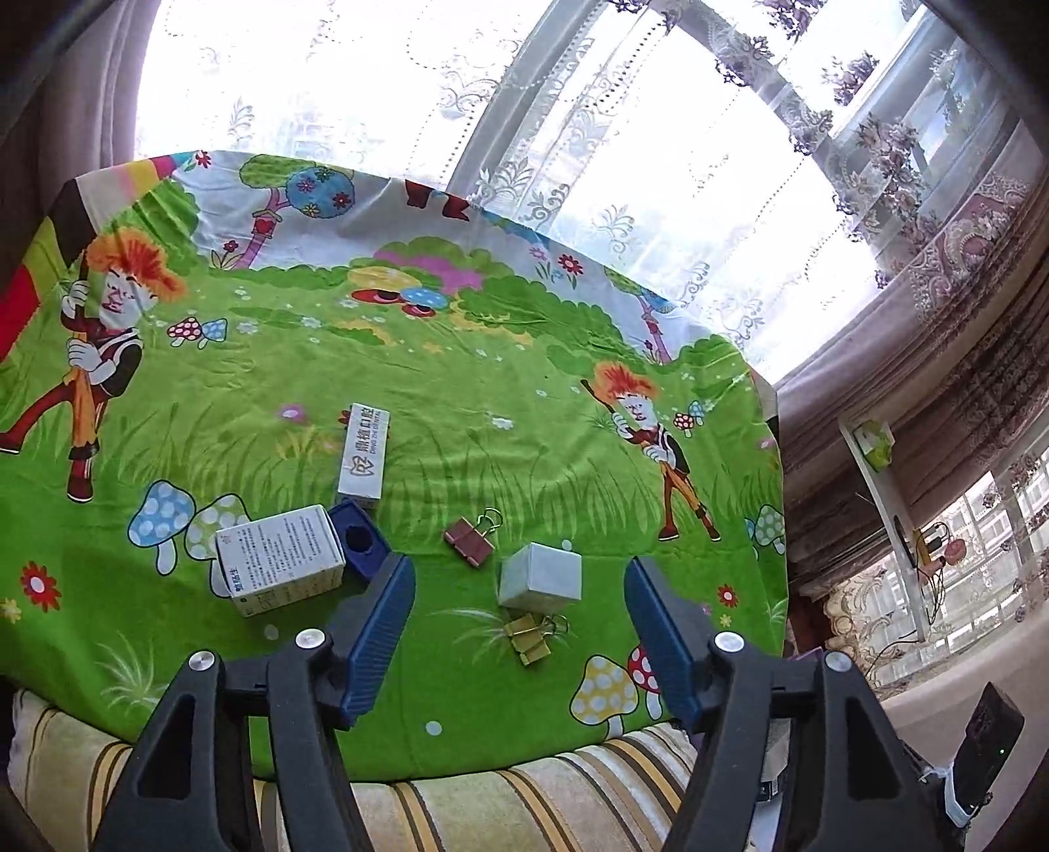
How far away from the viewer does the striped beige cushion sit? 179 millimeters
The white cube box located at <541, 578> width? 55 millimeters
